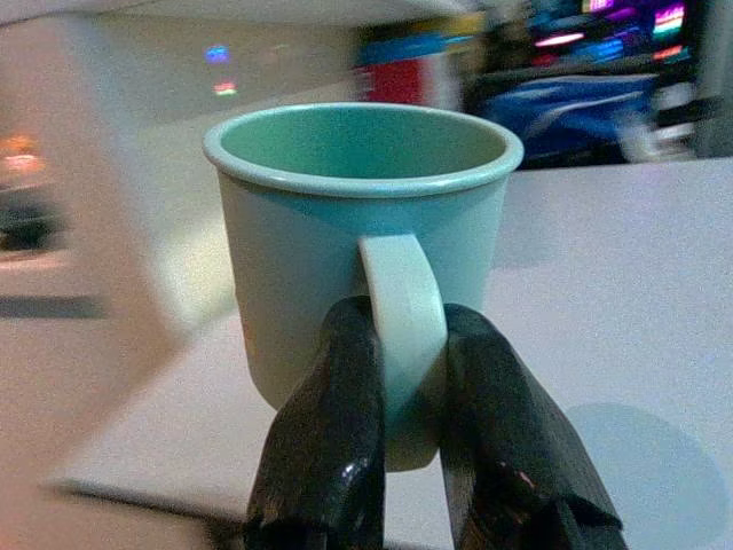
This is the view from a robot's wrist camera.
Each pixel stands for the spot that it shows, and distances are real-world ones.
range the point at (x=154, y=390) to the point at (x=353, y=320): 34.0 cm
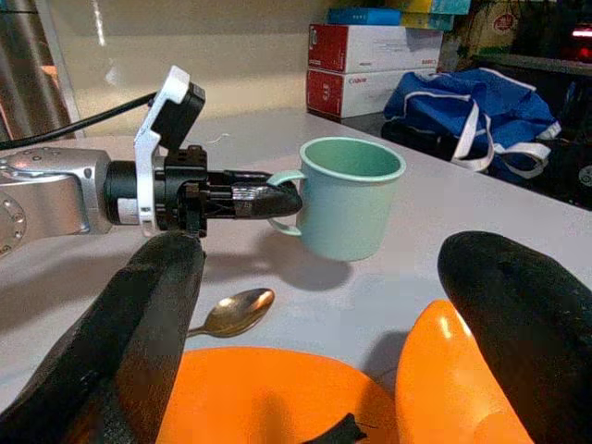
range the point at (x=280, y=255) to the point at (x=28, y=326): 22.1 cm
